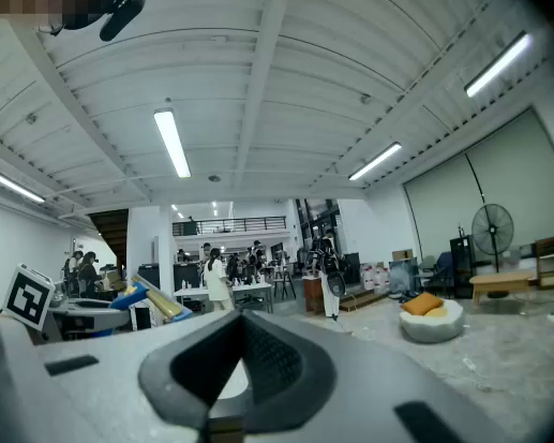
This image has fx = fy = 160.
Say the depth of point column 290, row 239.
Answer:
around 6215 mm
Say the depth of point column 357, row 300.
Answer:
around 3206 mm
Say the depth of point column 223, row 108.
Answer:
around 1585 mm
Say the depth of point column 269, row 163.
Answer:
around 2873 mm
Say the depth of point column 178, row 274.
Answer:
around 2826 mm
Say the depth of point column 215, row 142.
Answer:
around 2072 mm
